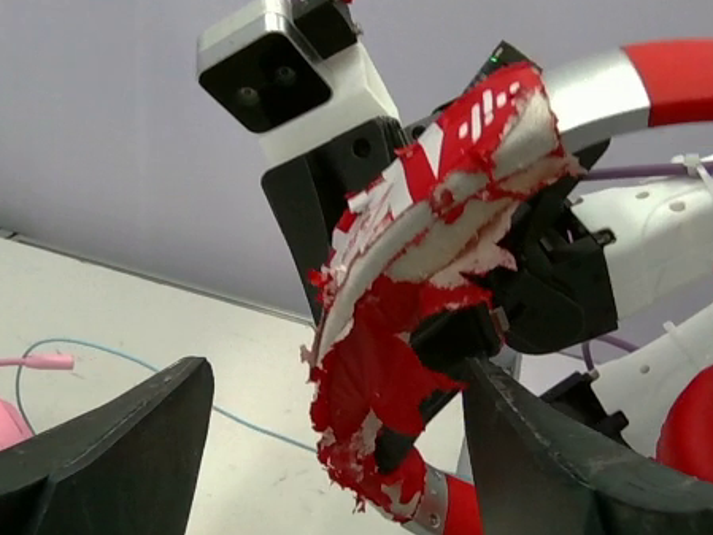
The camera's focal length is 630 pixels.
Q1. For the spot at (354,46) and the spot at (405,437), which is farther from the camera?
A1. Farther: the spot at (354,46)

Q2. the depth at the spot at (167,386)?
A2. Estimated at 12 cm.

Q3. depth of the spot at (300,526)
A3. The camera is 48 cm from the spot at (300,526).

Q4. How far does the spot at (70,29) lie from the point of view of this shot?
A4. About 73 cm from the camera.

